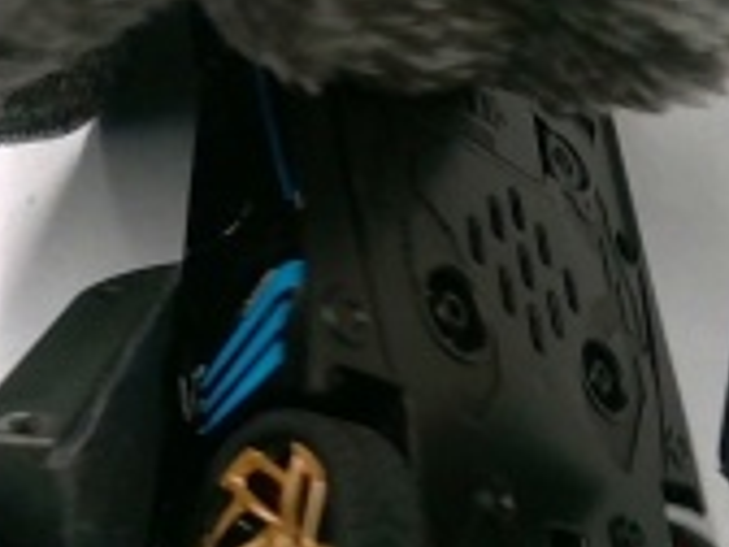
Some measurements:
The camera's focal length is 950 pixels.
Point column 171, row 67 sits 0.189 m from the camera.
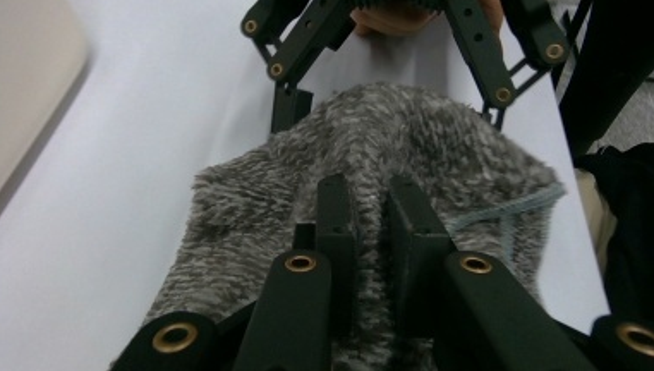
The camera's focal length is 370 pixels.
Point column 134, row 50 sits 0.227 m from the camera.
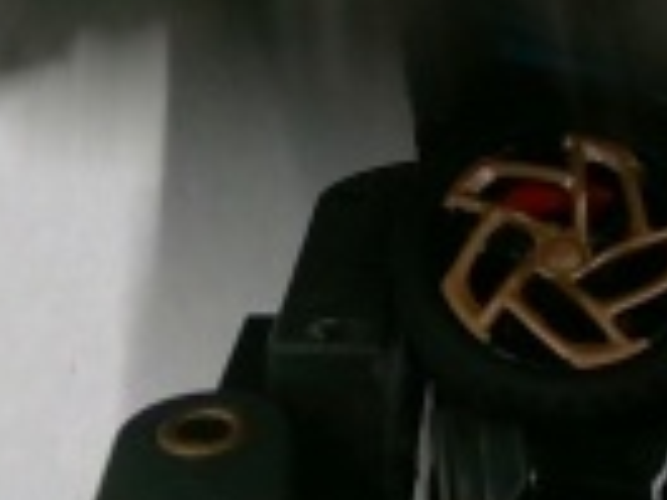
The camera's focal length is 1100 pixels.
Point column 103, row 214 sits 0.154 m from the camera.
